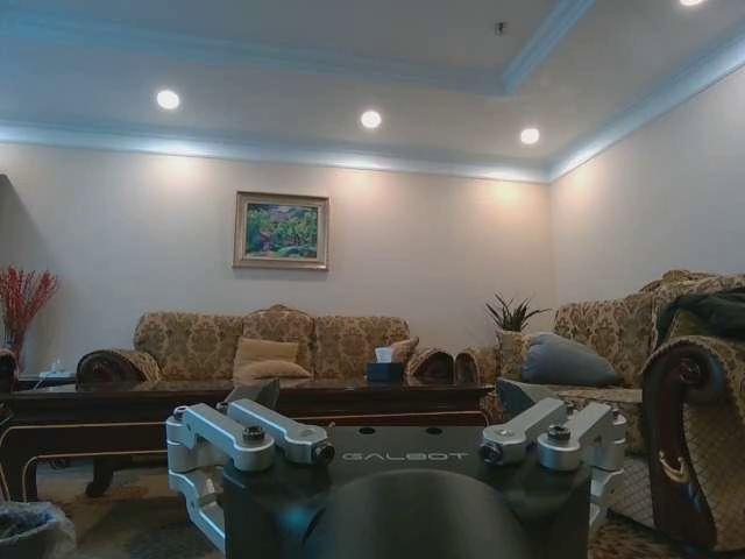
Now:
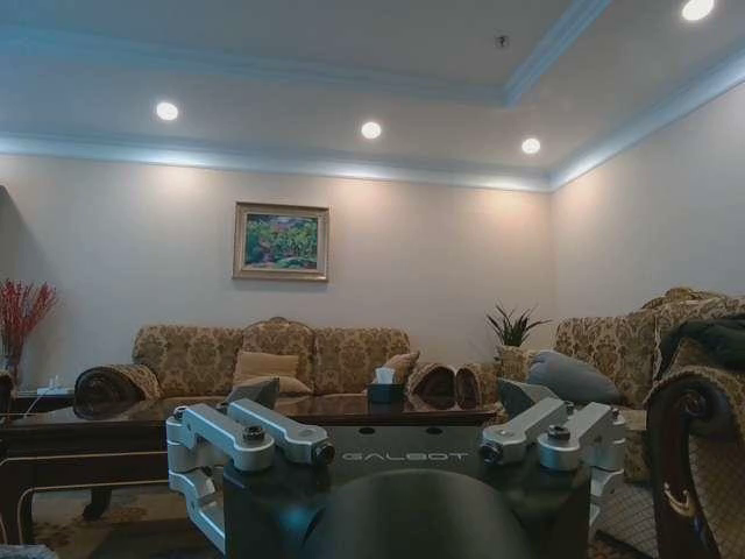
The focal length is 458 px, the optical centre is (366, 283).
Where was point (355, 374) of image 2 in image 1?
[355, 361]
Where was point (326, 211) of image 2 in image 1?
[326, 200]
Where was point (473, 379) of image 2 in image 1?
[472, 363]
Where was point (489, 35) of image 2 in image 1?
[489, 24]
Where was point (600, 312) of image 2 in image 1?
[598, 297]
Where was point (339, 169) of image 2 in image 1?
[338, 159]
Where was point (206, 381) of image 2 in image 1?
[207, 367]
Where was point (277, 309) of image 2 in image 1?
[277, 297]
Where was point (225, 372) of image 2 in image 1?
[225, 358]
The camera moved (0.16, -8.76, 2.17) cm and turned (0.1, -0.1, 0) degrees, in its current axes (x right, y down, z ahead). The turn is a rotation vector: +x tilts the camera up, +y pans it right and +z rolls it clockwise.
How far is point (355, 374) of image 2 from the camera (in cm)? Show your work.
In image 1: (355, 361)
Lens distortion: small
With the camera's turn undone = (355, 361) rotated by (-0.1, 0.1, 0) degrees = (356, 362)
Parallax in y = 362 - 374 = -12 px
Pixels from centre = 362 - 283 = 79 px
Depth = (focal length × move down - pixels from centre × move ahead) / parallax = (458 × (-8.76) - 79 × 2.17) / (-12) = (-4012.08 - 171.43) / (-12) = -4183.51 / (-12) = 348.6 cm
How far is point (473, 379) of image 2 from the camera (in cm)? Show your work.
In image 1: (472, 363)
Lens distortion: small
With the camera's turn undone = (472, 363) rotated by (-0.1, 0.1, 0) degrees = (473, 364)
Parallax in y = 364 - 379 = -15 px
Pixels from centre = 364 - 283 = 81 px
Depth = (focal length × move down - pixels from centre × move ahead) / parallax = (458 × (-8.76) - 81 × 2.17) / (-15) = (-4012.08 - 175.77) / (-15) = -4187.85 / (-15) = 279.2 cm
